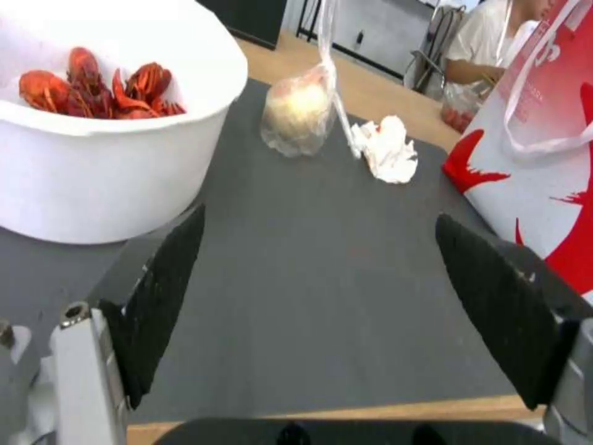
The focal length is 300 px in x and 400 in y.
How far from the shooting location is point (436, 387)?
256mm

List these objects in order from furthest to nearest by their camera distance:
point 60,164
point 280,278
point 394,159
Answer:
point 394,159 > point 280,278 > point 60,164

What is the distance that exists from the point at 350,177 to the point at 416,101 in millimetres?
517

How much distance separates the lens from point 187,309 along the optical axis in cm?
21.6

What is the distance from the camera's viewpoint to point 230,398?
7.56 inches

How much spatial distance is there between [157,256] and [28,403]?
0.038 meters

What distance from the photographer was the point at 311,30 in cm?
319.6

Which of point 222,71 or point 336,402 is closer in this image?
point 336,402

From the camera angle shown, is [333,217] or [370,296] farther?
[333,217]

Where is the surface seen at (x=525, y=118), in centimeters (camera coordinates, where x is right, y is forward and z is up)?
(31.2, 40.2, 10.8)

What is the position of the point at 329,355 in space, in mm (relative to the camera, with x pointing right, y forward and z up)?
(28, 237, -77)

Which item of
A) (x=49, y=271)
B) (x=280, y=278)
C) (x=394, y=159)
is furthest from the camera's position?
(x=394, y=159)

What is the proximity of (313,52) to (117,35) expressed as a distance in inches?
19.37

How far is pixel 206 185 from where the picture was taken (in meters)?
0.297

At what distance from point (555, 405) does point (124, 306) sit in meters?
0.112

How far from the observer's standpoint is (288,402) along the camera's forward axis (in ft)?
0.669

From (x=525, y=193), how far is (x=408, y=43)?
3777 mm

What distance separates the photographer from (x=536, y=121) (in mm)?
389

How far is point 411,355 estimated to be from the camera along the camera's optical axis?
26.6 centimetres

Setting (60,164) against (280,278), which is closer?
(60,164)

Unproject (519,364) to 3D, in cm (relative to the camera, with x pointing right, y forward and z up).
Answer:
(6.6, 8.7, -3.0)

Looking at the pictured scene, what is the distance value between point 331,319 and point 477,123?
40.8 centimetres

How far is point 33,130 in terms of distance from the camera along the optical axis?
0.147 m
